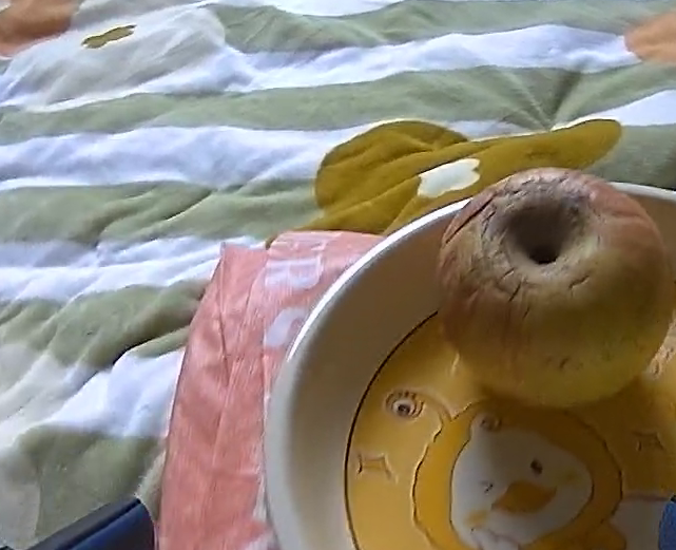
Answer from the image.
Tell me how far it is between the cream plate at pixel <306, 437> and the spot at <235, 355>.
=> approx. 2.2 inches
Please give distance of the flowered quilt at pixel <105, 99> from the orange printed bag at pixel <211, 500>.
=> approx. 25.1 inches
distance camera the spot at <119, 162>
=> approx. 27.8 inches
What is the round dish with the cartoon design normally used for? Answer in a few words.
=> Holding or serving food
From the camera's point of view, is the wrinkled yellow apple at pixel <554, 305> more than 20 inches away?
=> no
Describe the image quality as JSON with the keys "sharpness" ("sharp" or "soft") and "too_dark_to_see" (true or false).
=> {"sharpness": "soft", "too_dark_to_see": false}
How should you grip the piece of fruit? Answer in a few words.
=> Gently, around its sides
